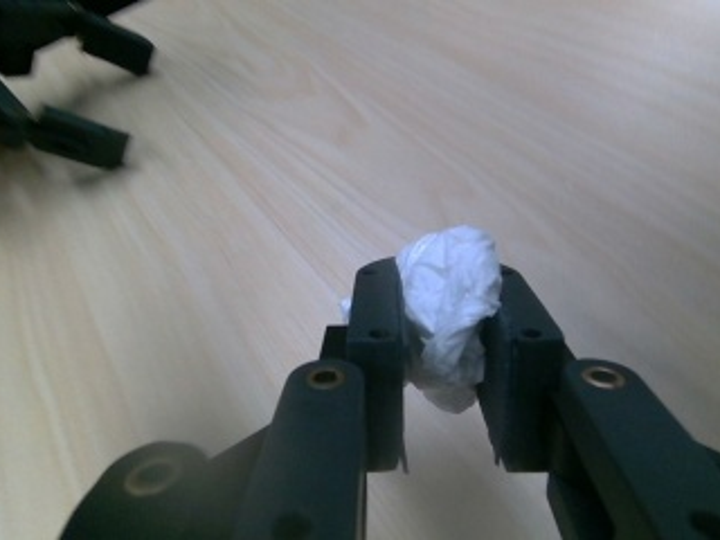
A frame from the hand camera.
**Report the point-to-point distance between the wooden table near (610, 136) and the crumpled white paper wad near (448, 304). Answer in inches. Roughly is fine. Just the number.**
6

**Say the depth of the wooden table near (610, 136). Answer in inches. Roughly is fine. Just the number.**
8

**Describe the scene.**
A dark robotic gripper holds a crumpled white wad, which looks like tissue or thin paper, between its two fingers. Below it is a pale surface with a wood-grain pattern. Part of another dark gripper is visible at the upper left.

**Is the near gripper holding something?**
Yes, it is.

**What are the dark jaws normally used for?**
They are used to grasp and hold objects.

